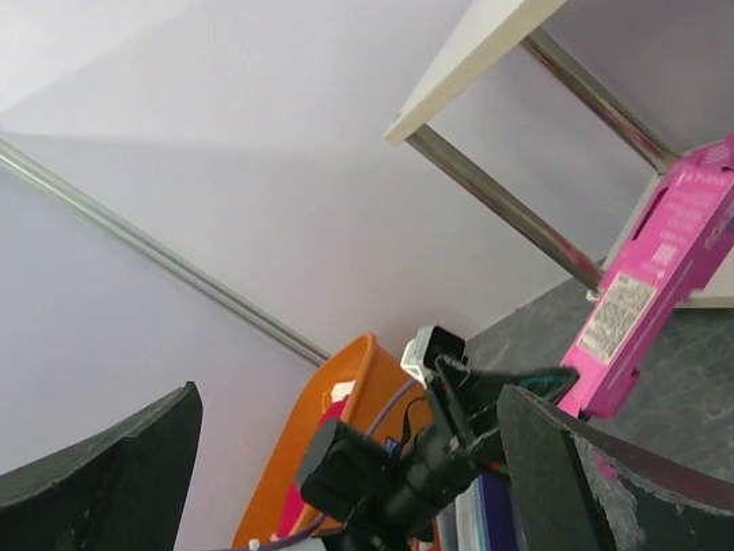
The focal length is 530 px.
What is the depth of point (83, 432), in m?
0.830
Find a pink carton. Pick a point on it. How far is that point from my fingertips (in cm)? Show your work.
Where the fingertips would meet: pixel (348, 401), depth ≈ 14.9 cm
Pink carton: pixel (706, 200), depth ≈ 31.0 cm
Forward = object depth - fingertip depth = 31.0 - 14.9 = 16.1 cm
Right of the fingertips ≈ 20.9 cm
Down from the fingertips ≈ -9.6 cm
Distance = √(forward² + right² + down²) = √(16.1² + 20.9² + (-9.6)²) = 28.1 cm
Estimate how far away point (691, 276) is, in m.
0.313
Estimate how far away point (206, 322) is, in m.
1.023
